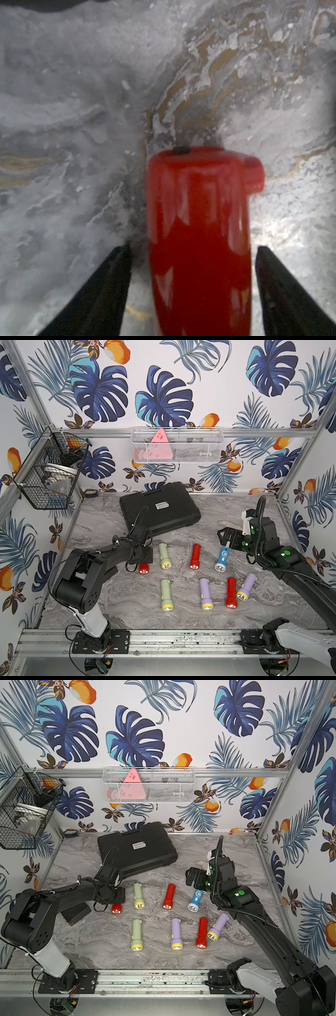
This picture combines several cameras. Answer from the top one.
Is the red hinge knob near (252, 178) on the left or right of the gripper as seen in the photo?
right
Do the fingers need to come up or go down in the wrist cam's view to aim at the red hinge knob near (252, 178)?
up
how should u move the fingers to reach the small red flashlight near (199, 222) (side, height, depth)
Measure in cm. Count right and down and forward as positive.
0.2, -3.6, -1.4
